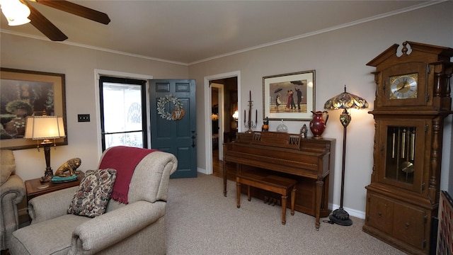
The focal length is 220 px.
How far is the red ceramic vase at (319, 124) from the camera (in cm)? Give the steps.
Endpoints: (320, 110), (317, 138)
Real size ≈ 35.4 cm
Apparent size = √((320 − 317)² + (138 − 110)²) = 28 px
Distance from the camera = focal length × real size ÷ apparent size = 220 × 35.4 ÷ 28 = 278.1 cm
